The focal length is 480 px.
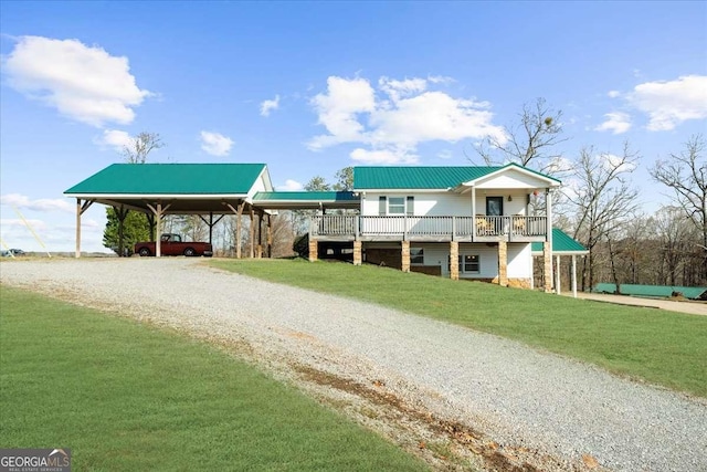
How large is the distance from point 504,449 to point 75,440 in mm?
4438

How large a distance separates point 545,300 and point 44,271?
1877 cm

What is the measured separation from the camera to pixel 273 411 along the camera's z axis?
5688 millimetres

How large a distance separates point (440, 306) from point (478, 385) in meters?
7.48

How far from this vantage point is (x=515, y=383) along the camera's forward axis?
26.0 ft

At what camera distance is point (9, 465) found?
4.34 m

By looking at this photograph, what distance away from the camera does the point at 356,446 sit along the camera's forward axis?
4.90 m

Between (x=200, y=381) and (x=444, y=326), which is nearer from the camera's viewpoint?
(x=200, y=381)

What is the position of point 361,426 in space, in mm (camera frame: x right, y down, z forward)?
(95, 2178, 5520)

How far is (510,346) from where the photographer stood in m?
10.5

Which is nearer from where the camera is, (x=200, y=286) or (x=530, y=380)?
(x=530, y=380)

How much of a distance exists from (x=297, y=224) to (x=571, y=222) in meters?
30.0

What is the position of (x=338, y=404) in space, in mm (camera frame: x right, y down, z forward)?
(-194, 2189, 6277)

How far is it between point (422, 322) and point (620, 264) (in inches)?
1931

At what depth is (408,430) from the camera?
561 centimetres

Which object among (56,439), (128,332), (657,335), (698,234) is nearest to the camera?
(56,439)

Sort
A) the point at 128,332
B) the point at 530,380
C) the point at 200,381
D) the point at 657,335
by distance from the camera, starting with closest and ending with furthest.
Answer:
the point at 200,381
the point at 530,380
the point at 128,332
the point at 657,335

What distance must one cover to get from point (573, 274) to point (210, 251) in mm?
21619

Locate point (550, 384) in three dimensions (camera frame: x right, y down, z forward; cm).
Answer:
(325, 244, 793)

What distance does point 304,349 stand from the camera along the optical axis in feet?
30.1

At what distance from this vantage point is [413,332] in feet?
37.7

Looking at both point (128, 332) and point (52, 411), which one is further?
point (128, 332)

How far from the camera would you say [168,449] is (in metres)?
4.58
